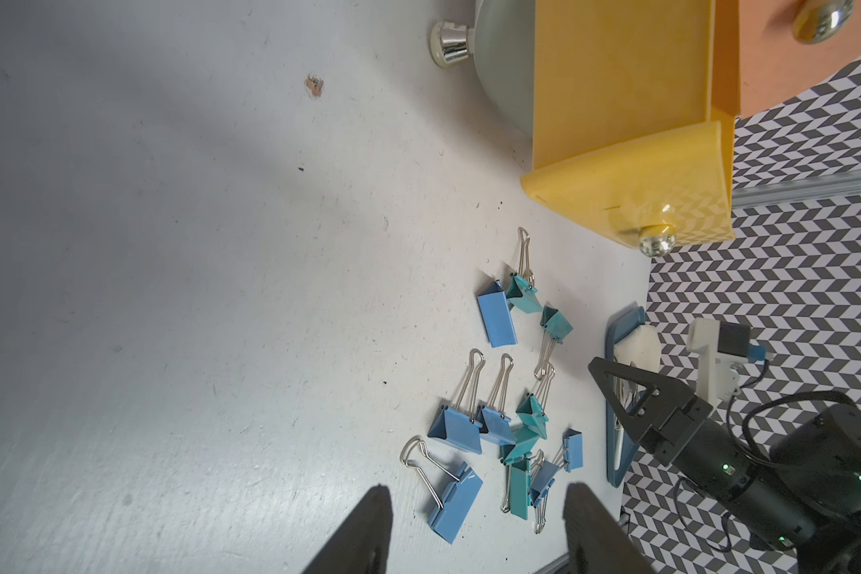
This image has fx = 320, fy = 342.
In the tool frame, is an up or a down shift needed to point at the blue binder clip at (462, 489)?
down
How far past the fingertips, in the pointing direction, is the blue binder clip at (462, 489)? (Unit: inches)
4.6
